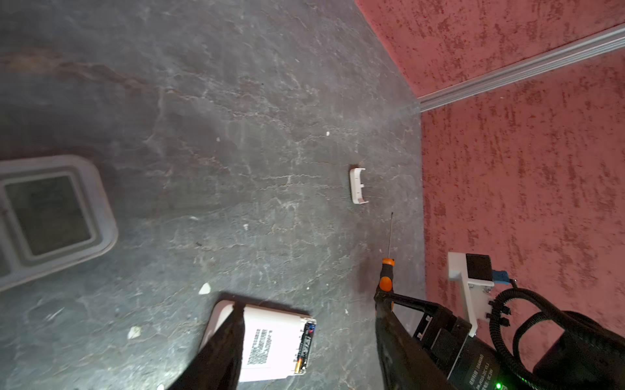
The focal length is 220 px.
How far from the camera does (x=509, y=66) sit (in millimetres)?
586

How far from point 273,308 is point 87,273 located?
0.154m

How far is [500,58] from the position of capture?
568mm

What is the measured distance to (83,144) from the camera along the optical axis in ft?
0.449

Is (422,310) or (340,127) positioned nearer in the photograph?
(422,310)

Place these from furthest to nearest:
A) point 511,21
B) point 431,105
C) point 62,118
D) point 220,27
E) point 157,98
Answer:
point 431,105, point 511,21, point 220,27, point 157,98, point 62,118

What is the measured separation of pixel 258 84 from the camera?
24.1 cm

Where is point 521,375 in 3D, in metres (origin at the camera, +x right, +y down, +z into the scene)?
(0.201, 0.162, 0.208)

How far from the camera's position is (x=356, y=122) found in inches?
15.47

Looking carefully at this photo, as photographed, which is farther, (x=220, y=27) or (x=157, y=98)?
(x=220, y=27)

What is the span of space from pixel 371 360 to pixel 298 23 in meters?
0.496

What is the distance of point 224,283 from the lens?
19.5 cm

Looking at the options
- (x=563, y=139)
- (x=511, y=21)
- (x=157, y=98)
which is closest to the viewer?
(x=157, y=98)

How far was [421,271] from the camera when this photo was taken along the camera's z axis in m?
0.586

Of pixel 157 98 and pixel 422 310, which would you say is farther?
pixel 422 310

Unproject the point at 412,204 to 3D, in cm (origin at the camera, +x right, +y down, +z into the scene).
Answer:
(27.2, 2.8, 58.0)

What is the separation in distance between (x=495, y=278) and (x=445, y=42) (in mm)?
523

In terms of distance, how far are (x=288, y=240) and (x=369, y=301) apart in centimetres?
21.4

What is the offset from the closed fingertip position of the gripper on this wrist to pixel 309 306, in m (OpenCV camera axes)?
(0.000, 0.079, 0.176)

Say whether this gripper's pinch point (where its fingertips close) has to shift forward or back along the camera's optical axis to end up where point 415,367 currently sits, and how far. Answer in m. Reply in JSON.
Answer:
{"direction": "back", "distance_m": 0.031}

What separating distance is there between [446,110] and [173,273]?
2.709 feet

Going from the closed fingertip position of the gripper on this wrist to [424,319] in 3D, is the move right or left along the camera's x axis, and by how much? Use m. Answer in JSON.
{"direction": "right", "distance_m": 0.141}

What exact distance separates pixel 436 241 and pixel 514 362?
18.79 inches

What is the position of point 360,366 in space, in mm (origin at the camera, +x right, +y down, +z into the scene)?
(79, 251, 341)

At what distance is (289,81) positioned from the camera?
0.903 ft

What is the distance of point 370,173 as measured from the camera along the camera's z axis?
1.377ft

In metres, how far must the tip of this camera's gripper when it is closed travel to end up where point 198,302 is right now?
0.127
